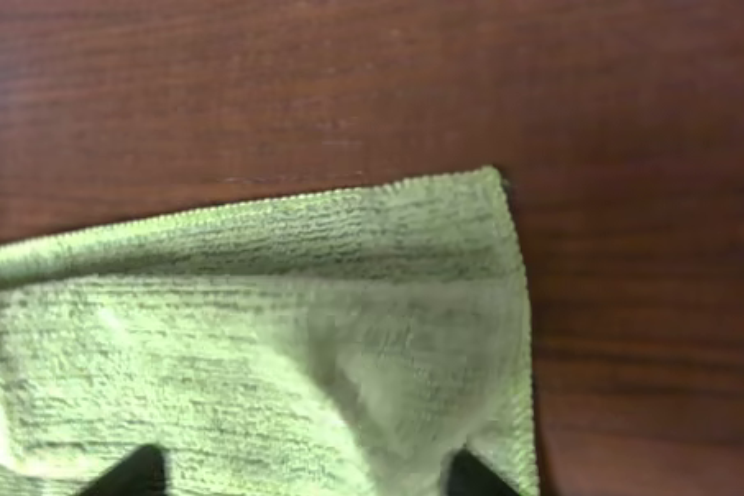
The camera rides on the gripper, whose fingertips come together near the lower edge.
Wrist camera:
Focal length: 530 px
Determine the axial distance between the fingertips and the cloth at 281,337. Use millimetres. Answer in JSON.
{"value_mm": 39}
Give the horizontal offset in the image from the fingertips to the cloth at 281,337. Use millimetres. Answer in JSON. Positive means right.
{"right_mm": -5}
